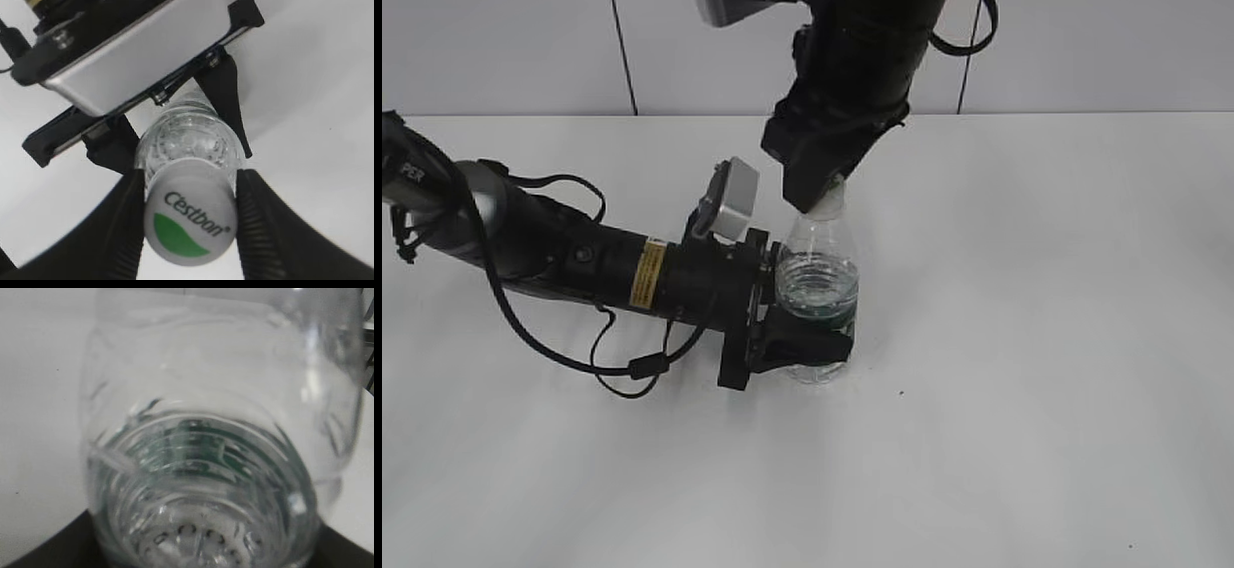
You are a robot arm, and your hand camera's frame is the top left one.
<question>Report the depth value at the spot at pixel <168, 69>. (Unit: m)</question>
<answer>0.122</answer>
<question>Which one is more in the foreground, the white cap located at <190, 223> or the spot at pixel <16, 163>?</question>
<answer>white cap located at <190, 223></answer>
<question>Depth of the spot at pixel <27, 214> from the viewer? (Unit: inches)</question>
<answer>12.1</answer>
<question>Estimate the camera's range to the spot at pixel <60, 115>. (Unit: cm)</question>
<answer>21.3</answer>
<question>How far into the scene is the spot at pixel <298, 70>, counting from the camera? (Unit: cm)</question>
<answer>26.0</answer>
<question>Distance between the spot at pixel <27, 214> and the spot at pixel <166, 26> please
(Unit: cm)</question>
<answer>25.5</answer>
